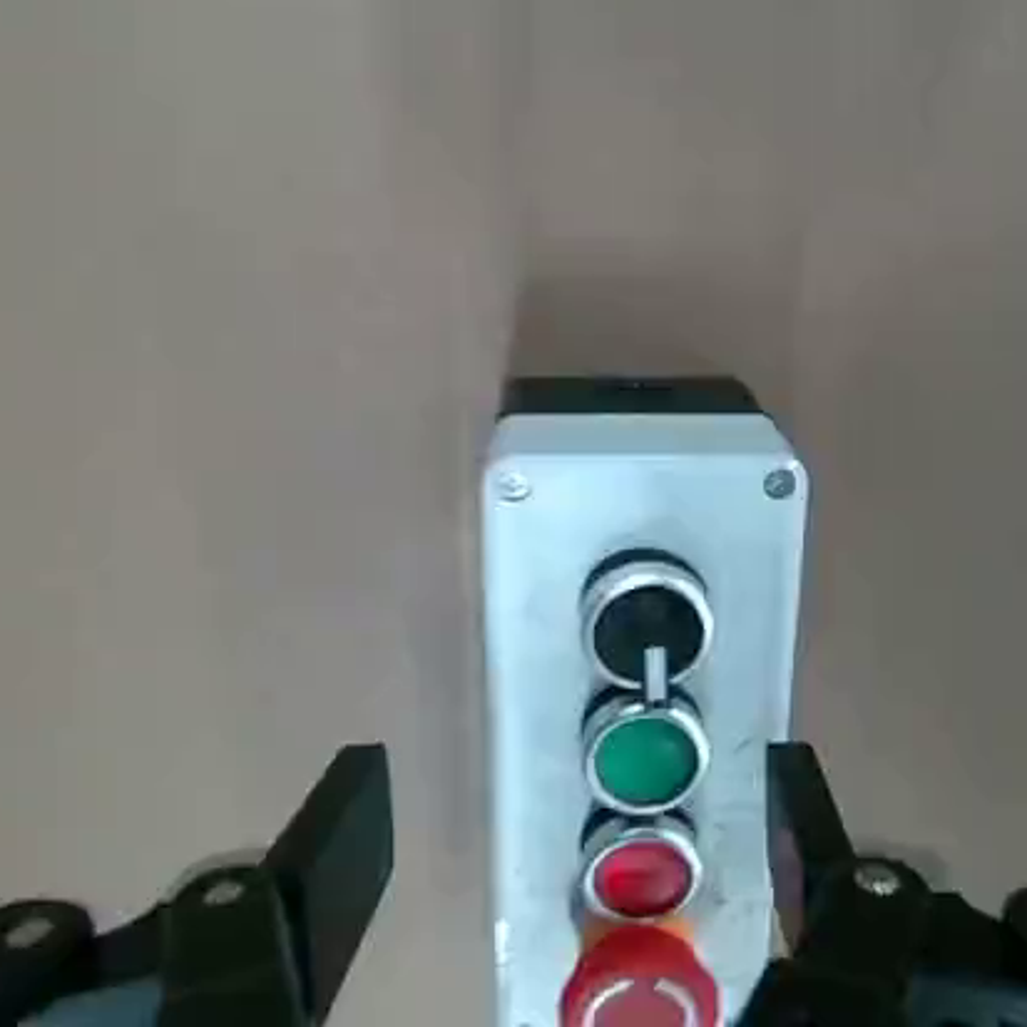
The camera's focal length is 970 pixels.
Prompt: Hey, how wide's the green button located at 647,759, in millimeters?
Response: It measures about 23 millimeters.

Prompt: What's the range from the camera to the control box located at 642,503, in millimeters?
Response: It's 206 millimeters away.

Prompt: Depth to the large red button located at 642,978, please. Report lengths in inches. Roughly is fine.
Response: Depth: 9 inches.

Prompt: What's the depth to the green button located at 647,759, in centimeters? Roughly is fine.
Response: The green button located at 647,759 sits about 21 centimeters away.

